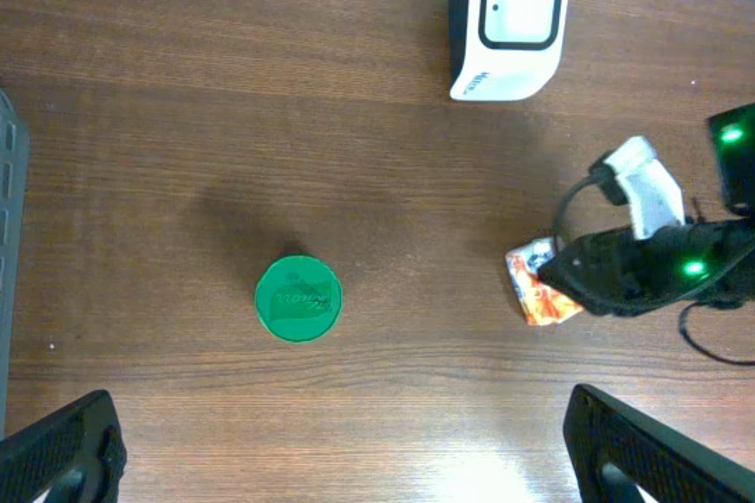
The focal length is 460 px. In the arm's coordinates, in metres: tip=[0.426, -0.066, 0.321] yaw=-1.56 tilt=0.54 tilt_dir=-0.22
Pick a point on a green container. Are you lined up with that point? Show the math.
Green container: pixel (298, 295)
Where the gripper would land: (297, 318)
Error right in the image ≈ 0.000 m
Error up in the image ≈ 0.017 m
Image right, in the arm's axes = (cos(yaw), sin(yaw)) = (cos(-1.56), sin(-1.56)) = (0.011, -1.000)
Image up, in the arm's axes = (-sin(yaw), cos(yaw)) = (1.000, 0.011)
Move = error right · image right + error up · image up = 0.000 · (0.011, -1.000) + 0.017 · (1.000, 0.011) = (0.017, 0.000) m
Goal = tip + move = (0.426, -0.066) + (0.017, 0.000) = (0.443, -0.066) m
Length of the move = √(0.017² + 0.000²) = 0.017 m
Lined up (within 0.02 m)? 0.017 < 0.02, so yes
